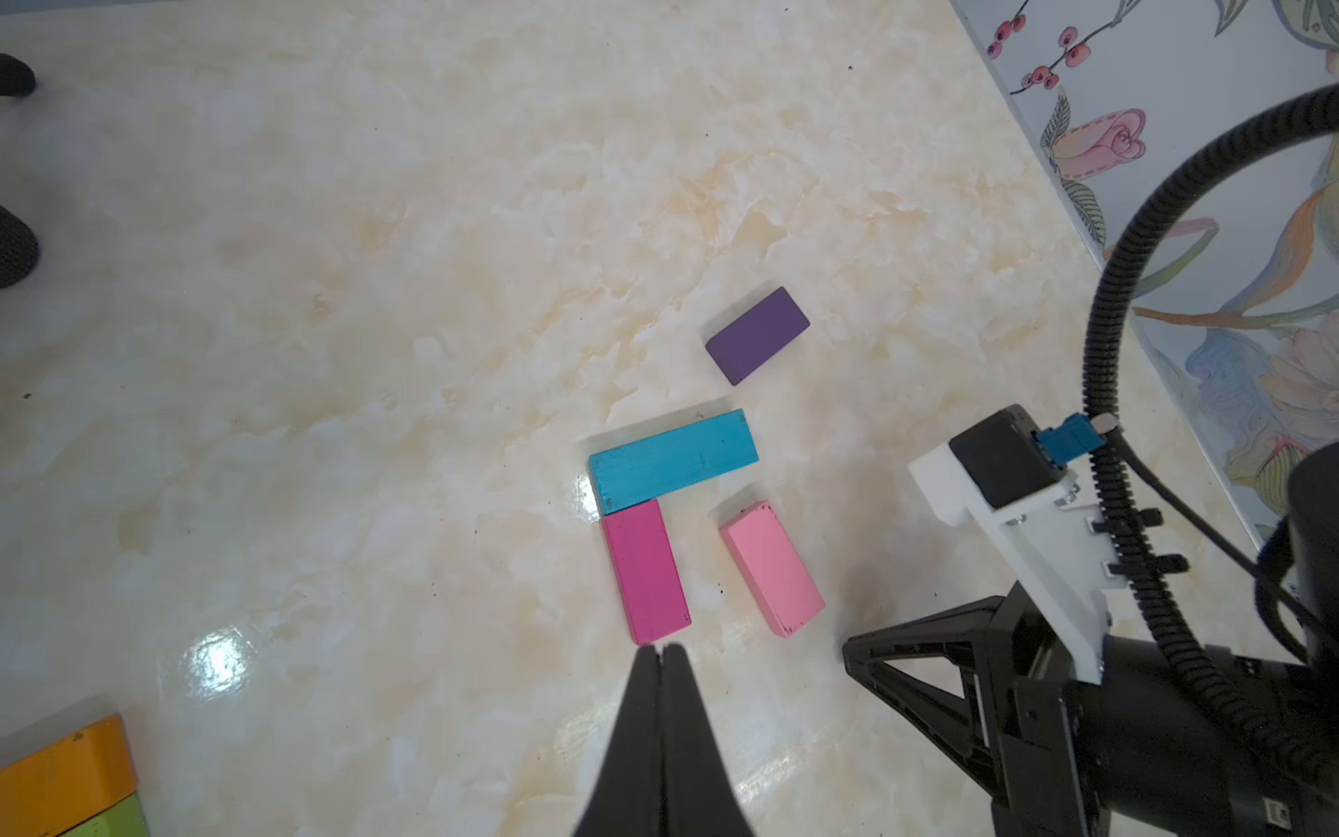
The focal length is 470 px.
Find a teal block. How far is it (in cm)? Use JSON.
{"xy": [674, 458], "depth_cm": 24.9}
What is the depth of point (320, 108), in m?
0.262
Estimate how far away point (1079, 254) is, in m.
0.386
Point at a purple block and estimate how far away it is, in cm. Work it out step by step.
Pixel: (758, 333)
Edge pixels: (741, 315), (773, 355)
Size in the image = √((773 - 741)² + (355 - 315)²) = 51 px
Real size ≈ 2.9 cm
Distance from the camera = focal length × real size / size in the image = 470 × 2.9 / 51 = 26.7 cm
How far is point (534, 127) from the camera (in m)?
0.292
